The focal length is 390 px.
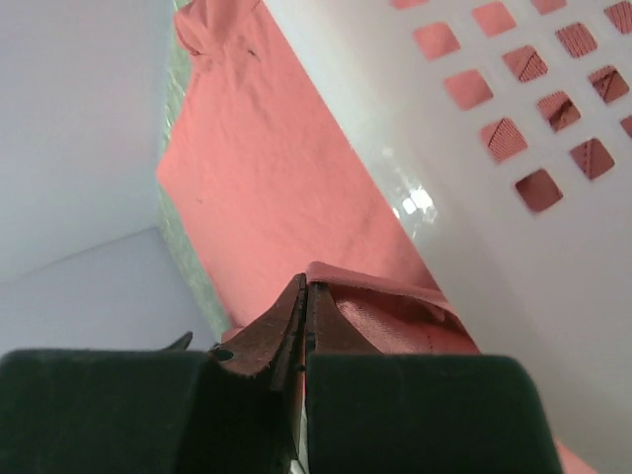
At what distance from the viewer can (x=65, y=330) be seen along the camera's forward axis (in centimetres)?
81.0

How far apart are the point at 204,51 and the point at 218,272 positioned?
36.9 centimetres

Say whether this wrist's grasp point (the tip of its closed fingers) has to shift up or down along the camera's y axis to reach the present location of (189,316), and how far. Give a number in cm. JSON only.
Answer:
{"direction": "down", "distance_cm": 17.4}

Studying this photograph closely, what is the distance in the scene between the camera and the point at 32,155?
456mm

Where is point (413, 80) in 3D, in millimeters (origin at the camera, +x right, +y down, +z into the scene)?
(14, -25, 63)

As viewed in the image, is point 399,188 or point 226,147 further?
point 226,147

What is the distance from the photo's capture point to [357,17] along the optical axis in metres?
0.062

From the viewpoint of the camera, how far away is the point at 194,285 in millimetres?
840

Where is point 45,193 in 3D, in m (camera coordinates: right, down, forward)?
(-0.396, -0.060, 0.547)

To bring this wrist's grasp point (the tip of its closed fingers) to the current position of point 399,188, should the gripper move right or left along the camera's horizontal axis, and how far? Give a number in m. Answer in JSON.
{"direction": "right", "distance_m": 0.018}

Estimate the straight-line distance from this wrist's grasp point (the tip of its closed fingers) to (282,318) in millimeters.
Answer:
51

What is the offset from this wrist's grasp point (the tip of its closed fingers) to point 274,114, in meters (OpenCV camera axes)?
(-0.032, -0.109, 0.141)

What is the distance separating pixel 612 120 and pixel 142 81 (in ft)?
1.560

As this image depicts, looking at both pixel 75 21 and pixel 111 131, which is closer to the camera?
pixel 75 21

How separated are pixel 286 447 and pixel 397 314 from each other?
0.295 feet

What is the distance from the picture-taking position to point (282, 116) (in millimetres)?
283

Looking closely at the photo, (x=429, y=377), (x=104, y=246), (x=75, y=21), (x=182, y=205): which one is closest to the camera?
(x=429, y=377)

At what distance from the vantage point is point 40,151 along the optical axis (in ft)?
1.500

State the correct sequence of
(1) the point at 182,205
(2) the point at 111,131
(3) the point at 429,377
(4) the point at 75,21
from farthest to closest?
1. (1) the point at 182,205
2. (2) the point at 111,131
3. (4) the point at 75,21
4. (3) the point at 429,377

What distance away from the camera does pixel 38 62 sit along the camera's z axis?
34.4 cm

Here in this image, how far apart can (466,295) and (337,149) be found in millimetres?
196

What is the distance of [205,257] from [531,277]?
0.625 metres

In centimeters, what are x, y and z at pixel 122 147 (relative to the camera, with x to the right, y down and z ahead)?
(-28.3, -12.3, 54.2)

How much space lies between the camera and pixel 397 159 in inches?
2.48

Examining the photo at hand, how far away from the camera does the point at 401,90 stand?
0.062m
